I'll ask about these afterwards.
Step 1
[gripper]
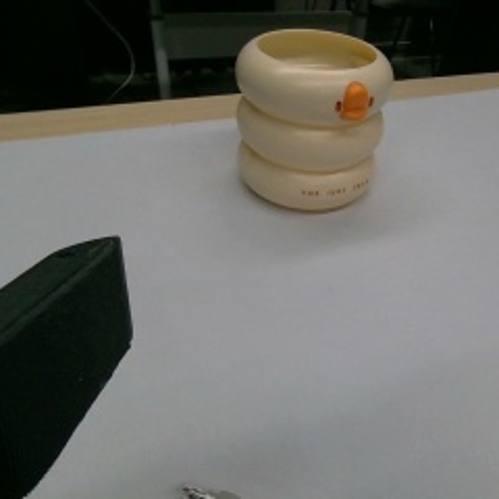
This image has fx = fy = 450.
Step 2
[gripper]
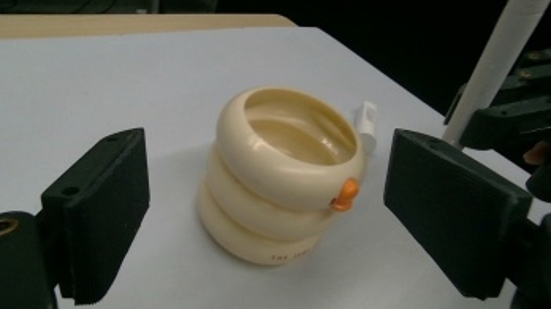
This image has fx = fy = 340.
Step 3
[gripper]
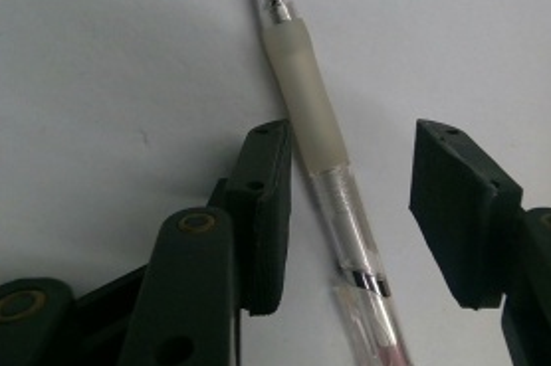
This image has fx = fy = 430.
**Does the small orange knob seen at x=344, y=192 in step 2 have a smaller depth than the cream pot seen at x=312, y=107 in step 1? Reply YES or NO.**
YES

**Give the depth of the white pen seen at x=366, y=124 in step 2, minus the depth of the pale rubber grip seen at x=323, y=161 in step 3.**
288 millimetres

